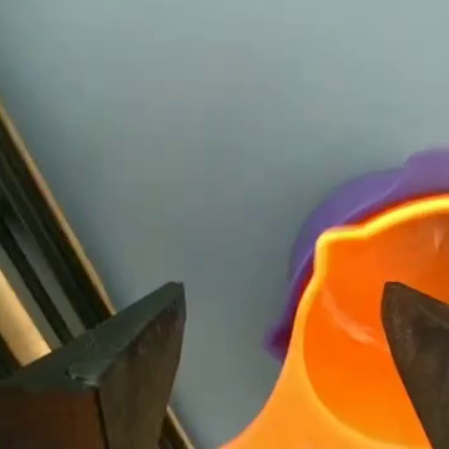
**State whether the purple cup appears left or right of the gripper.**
right

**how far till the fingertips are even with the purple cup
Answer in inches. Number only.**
1.6

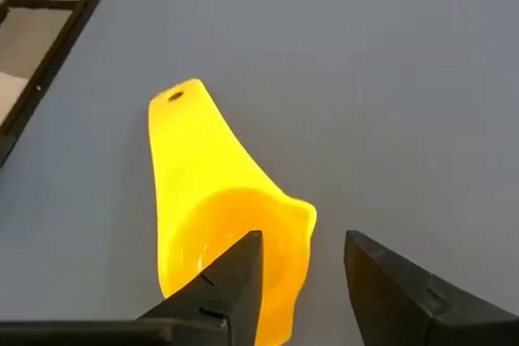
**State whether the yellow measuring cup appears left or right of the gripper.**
left

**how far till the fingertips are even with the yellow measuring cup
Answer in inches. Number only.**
0.6

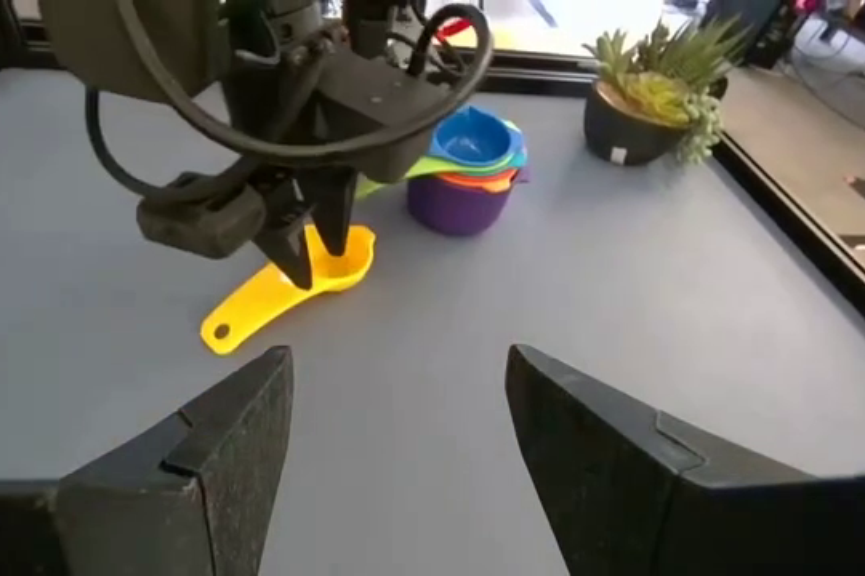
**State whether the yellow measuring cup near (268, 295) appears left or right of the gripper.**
left

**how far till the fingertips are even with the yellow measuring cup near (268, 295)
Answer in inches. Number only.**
8.5

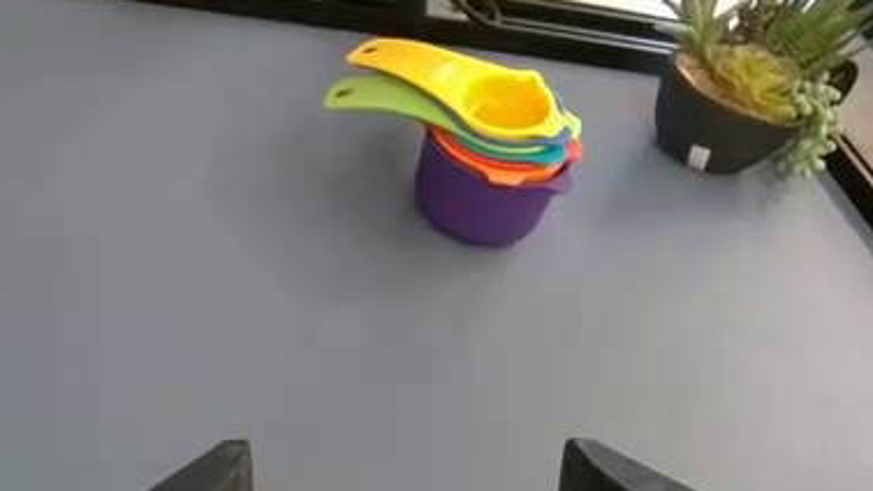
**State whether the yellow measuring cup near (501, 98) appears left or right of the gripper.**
right

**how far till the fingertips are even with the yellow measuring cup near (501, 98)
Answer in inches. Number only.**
13.3

